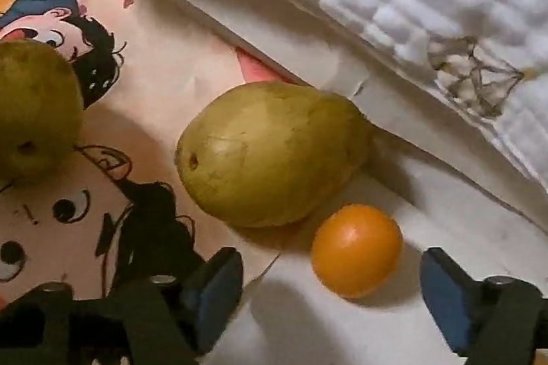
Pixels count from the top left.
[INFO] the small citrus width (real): 31mm
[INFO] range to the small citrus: 171mm
